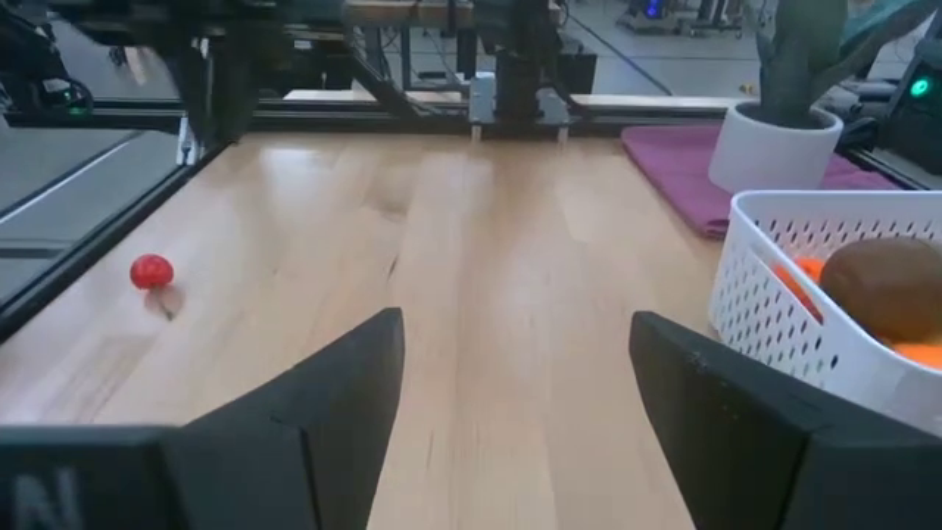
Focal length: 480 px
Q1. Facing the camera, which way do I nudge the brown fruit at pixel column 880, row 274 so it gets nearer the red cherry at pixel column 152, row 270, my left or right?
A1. Right.

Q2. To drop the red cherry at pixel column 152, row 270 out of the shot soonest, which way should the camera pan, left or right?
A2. Right.

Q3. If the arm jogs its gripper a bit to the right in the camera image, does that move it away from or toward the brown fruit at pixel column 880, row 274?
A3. Toward.

